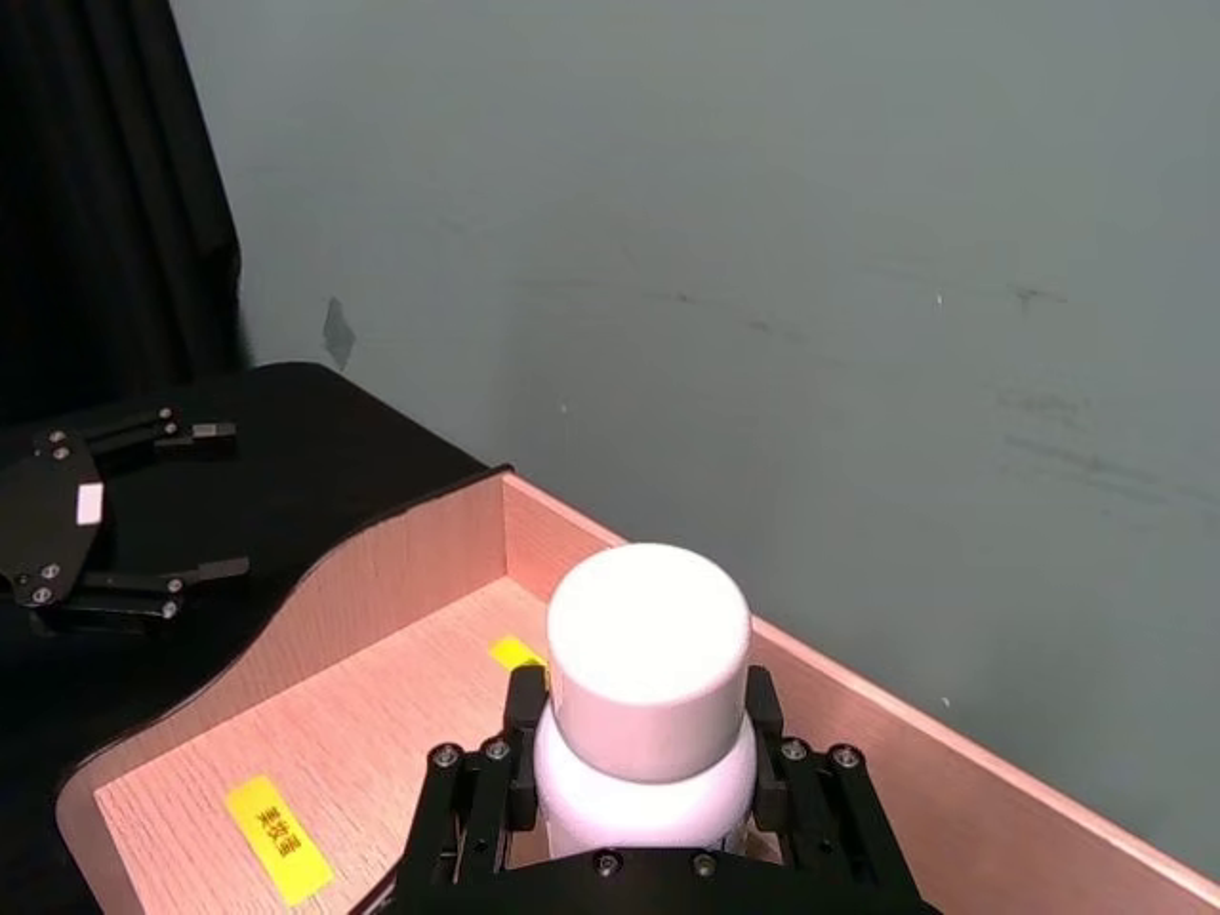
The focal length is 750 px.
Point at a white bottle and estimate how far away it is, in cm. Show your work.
Position in the image: (645, 734)
Edge pixels: (552, 702), (744, 694)
Size in pixels = √((744 − 552)² + (702 − 694)²) = 192 px
Physical size ≈ 3.1 cm
Distance from the camera = focal length × physical size ÷ size in pixels = 750 × 3.1 ÷ 192 = 12.1 cm
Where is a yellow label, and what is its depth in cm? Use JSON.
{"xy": [286, 849], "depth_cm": 22.8}
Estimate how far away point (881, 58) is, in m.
0.300
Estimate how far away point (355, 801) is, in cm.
24.3
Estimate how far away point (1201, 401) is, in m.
0.261
